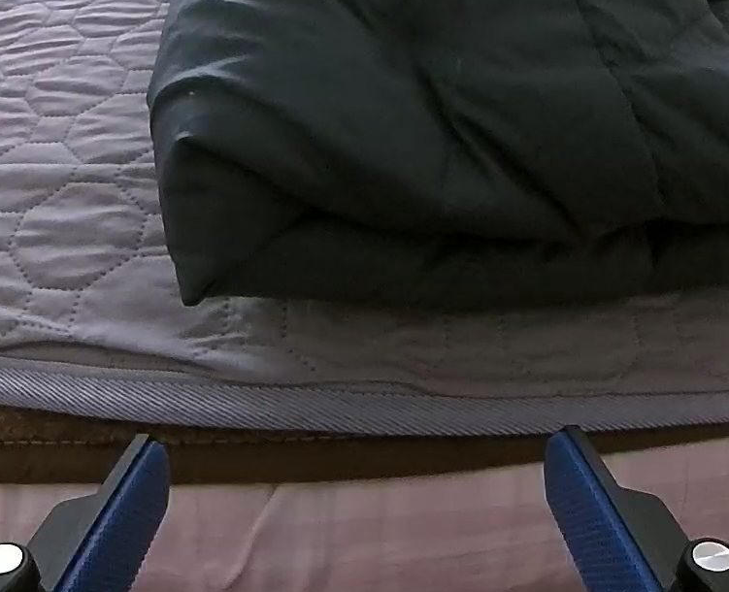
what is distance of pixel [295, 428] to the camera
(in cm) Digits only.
18.2
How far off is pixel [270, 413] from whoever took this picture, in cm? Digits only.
18.3
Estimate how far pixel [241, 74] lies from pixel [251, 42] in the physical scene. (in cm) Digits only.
1.1
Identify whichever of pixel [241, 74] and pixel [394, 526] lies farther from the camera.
pixel [394, 526]
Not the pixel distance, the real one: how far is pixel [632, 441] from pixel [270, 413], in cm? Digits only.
12.8
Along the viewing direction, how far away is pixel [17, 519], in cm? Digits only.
16.6
